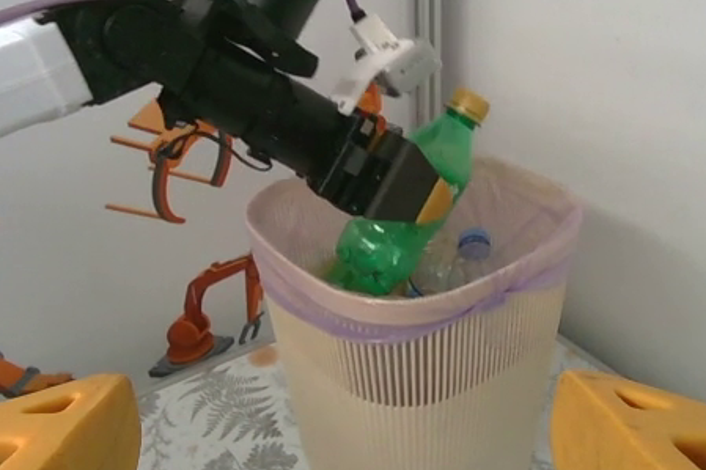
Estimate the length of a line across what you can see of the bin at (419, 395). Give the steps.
Actual size: about 23.0 cm
Edges: (286, 375), (552, 345)
Size in the image = sqrt((552 - 286)^2 + (375 - 345)^2) = 268 px
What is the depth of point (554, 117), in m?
0.79
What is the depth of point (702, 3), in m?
0.59
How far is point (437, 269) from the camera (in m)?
0.63
